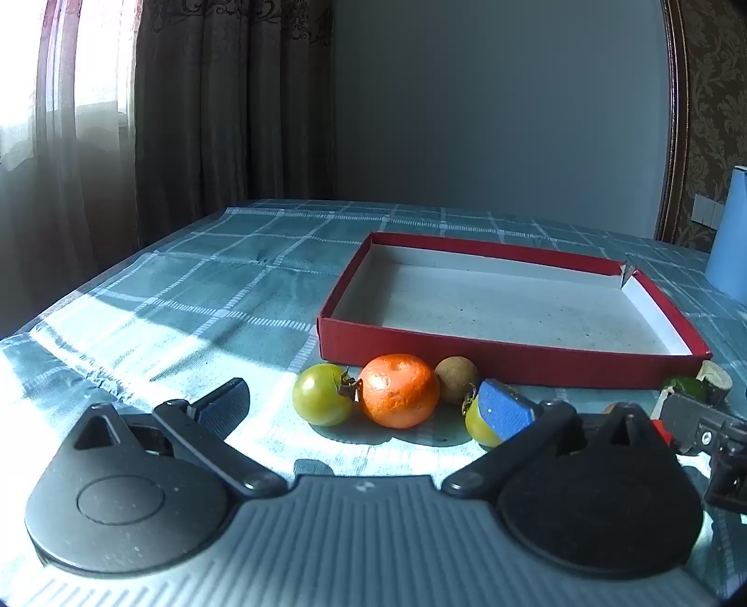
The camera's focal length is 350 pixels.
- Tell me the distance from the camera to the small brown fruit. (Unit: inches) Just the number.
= 7.2
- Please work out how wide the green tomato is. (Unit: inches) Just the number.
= 1.3
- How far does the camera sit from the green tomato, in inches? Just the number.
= 6.6
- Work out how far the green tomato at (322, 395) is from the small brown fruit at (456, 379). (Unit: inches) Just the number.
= 2.9
